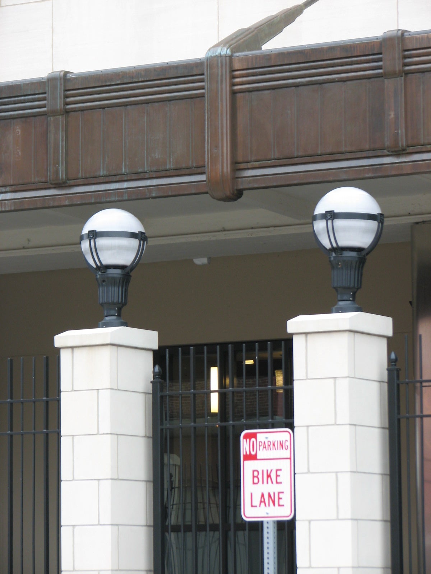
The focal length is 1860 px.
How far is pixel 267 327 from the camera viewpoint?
2239 centimetres

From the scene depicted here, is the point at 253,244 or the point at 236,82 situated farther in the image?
the point at 253,244

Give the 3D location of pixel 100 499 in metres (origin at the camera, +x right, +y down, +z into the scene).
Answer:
(-0.73, 1.35, 11.80)

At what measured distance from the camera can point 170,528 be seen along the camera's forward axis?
11.9 m

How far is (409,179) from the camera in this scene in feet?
50.2

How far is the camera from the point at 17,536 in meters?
23.4

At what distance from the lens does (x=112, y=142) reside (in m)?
15.1

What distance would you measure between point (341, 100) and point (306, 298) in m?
8.31

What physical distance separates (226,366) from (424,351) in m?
5.39

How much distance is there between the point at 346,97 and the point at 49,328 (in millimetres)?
11172

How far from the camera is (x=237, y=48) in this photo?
1510 centimetres

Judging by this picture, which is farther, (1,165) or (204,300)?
(204,300)

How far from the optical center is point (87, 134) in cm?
1524

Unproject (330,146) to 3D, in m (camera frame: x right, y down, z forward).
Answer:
(0.87, -1.05, 13.94)

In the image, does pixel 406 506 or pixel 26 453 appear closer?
pixel 406 506

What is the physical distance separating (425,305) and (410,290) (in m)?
3.53

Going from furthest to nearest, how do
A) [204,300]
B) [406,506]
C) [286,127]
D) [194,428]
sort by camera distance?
[204,300], [406,506], [286,127], [194,428]

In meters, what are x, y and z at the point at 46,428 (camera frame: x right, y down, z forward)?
(-1.12, 0.94, 12.32)

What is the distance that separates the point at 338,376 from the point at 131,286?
42.8ft

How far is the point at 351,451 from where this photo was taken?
10.6 m

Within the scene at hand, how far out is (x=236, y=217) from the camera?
60.3 ft

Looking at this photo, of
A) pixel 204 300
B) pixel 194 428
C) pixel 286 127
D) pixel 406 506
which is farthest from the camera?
pixel 204 300

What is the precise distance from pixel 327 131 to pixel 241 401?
992 cm
